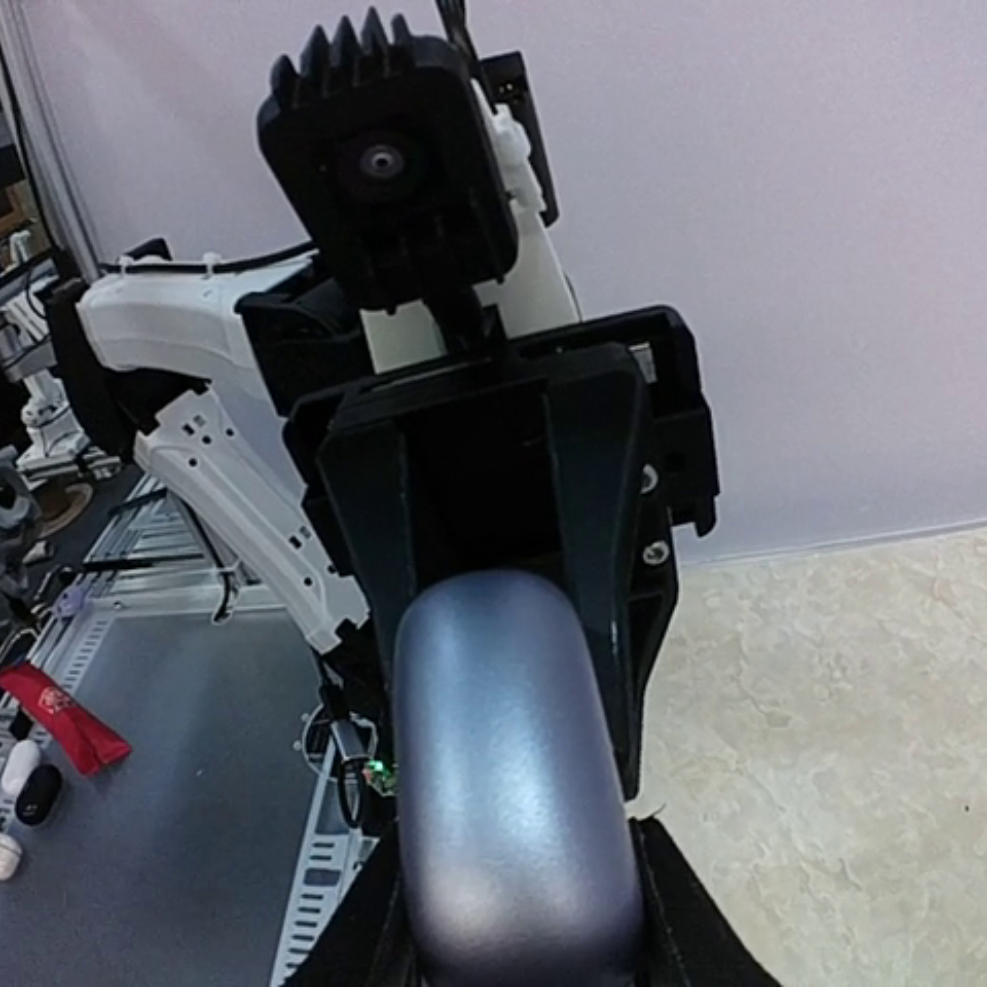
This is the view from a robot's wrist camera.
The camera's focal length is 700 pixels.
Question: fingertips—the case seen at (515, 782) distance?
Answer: 3.5 cm

